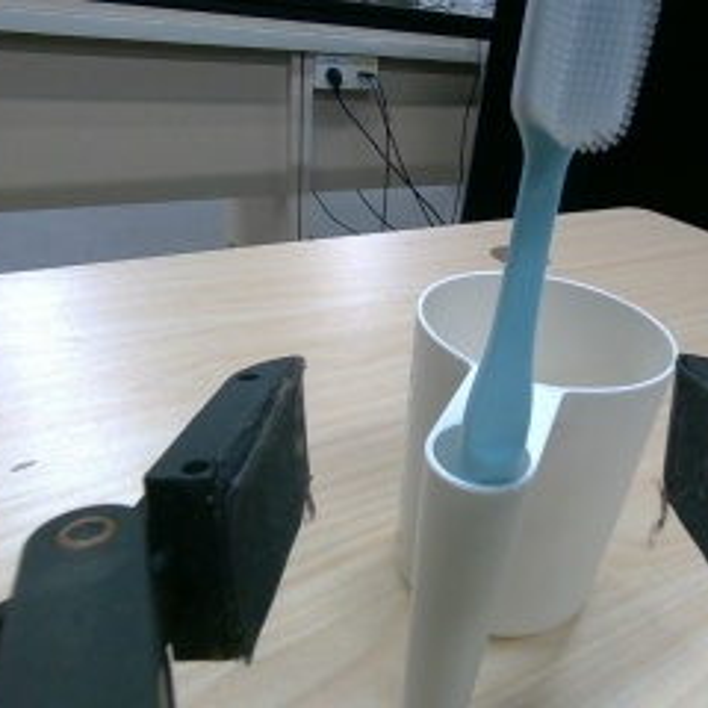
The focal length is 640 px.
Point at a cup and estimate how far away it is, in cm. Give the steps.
Pixel: (606, 349)
Edges: (516, 634), (552, 279)
Size in pixels = √((552 − 516)² + (634 − 279)²) = 357 px
True size ≈ 11.5 cm
Distance from the camera = focal length × true size ÷ size in pixels = 640 × 11.5 ÷ 357 = 20.6 cm
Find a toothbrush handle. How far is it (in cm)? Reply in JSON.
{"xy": [497, 405], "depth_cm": 11.2}
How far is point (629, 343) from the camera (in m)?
0.20
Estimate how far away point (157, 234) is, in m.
1.63
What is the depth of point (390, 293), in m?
0.44
